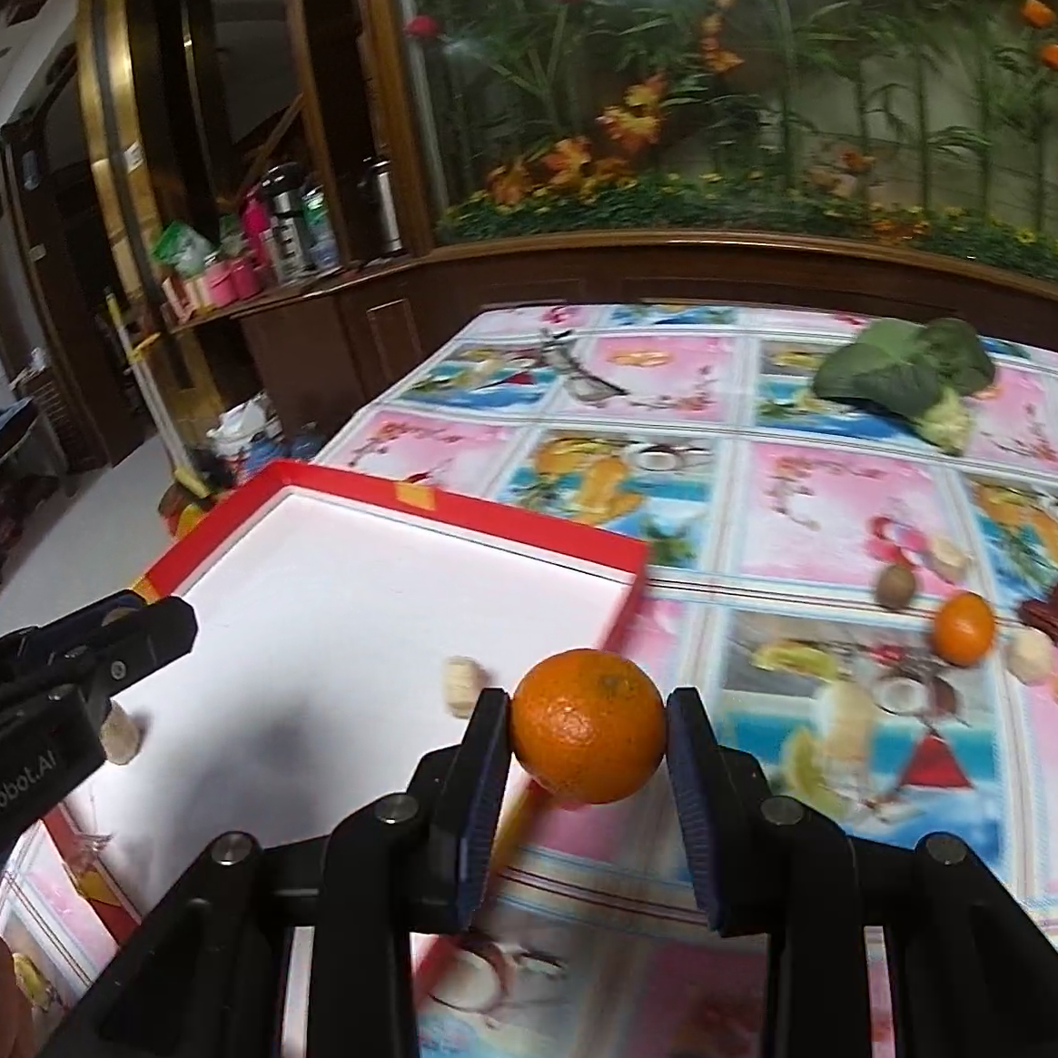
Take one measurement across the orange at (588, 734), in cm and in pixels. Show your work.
Real span ≈ 3.4 cm
Edges: (579, 649), (597, 805)
Span in the image = √((597 - 579)² + (805 - 649)²) = 157 px
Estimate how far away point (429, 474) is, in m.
0.35
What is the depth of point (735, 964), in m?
0.13
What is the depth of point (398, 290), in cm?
119.3
